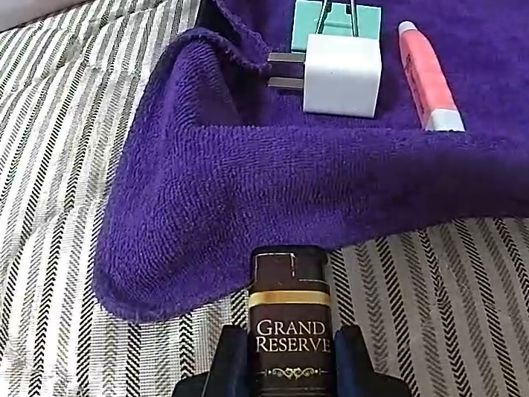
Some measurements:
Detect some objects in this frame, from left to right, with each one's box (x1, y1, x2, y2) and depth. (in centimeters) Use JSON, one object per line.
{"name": "white power adapter", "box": [303, 34, 382, 118], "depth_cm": 15.8}
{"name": "pink tube", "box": [398, 21, 465, 132], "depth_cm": 15.8}

